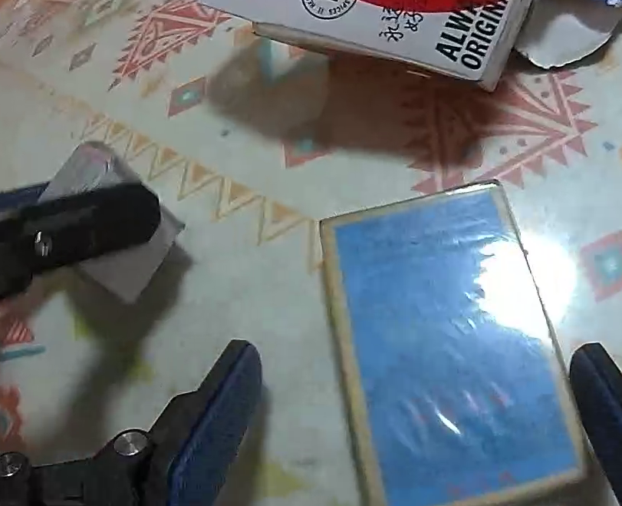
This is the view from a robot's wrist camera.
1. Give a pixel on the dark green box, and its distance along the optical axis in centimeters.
The camera can't see the dark green box from here.
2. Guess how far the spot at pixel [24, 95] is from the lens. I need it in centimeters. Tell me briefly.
Depth: 26.1 cm.
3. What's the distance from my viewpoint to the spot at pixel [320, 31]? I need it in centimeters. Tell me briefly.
It's 14.0 cm away.
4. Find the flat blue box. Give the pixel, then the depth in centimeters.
[454, 351], 10.9 cm
